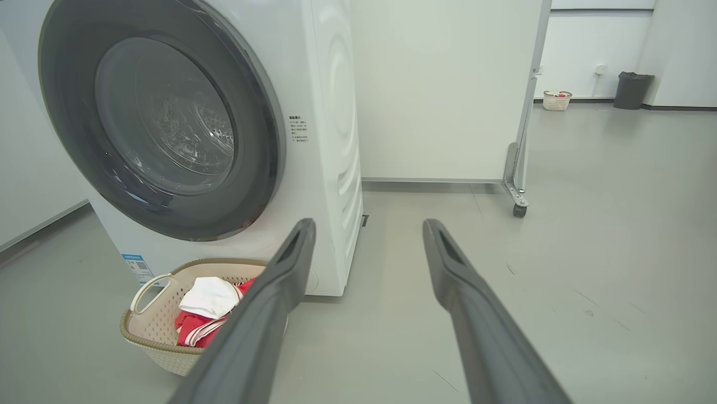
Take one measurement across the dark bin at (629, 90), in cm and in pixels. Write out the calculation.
Real size ≈ 22.0 cm
Edge pixels: (618, 88), (646, 93)
Size in the image = √((646 - 618)² + (93 - 88)²) = 28 px
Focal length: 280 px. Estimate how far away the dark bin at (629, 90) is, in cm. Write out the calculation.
Distance from the camera = focal length · real size / size in the image = 280 · 22.0 / 28 = 220.0 cm
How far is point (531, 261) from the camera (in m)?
0.807
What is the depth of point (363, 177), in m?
1.237
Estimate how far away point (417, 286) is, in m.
0.764
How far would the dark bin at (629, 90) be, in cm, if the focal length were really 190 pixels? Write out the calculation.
Distance from the camera = focal length · real size / size in the image = 190 · 22.0 / 28 = 149.3 cm
